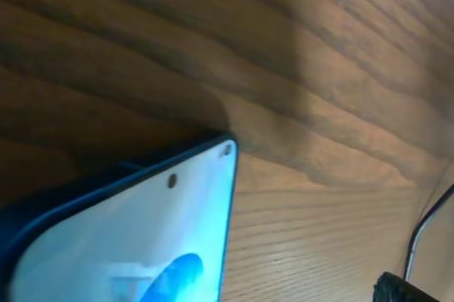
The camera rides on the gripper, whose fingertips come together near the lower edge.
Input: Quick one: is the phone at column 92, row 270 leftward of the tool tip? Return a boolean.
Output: True
